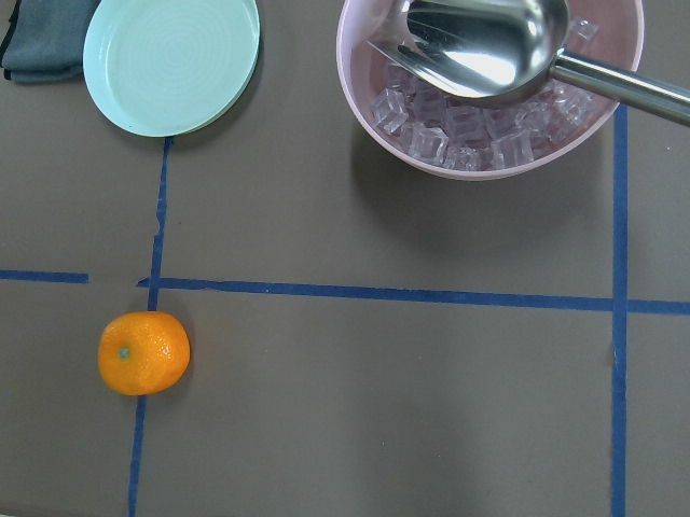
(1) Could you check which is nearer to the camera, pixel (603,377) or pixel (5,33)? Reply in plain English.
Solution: Comparing pixel (603,377) and pixel (5,33), the smaller distance from the camera belongs to pixel (603,377).
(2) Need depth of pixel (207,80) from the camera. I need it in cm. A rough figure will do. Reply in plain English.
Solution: The distance between the lens and pixel (207,80) is 48 cm.
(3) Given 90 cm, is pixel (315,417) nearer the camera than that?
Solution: Yes.
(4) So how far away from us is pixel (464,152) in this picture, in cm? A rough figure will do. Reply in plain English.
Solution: In this image, the depth of pixel (464,152) is roughly 37 cm.
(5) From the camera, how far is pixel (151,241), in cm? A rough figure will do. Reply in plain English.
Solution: The camera sees pixel (151,241) at a depth of 48 cm.
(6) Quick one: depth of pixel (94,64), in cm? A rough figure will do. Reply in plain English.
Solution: The range from the camera to pixel (94,64) is 50 cm.
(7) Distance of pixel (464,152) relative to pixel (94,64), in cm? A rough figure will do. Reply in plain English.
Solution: Measured in 3D, the distance from pixel (94,64) to pixel (464,152) is 38 cm.
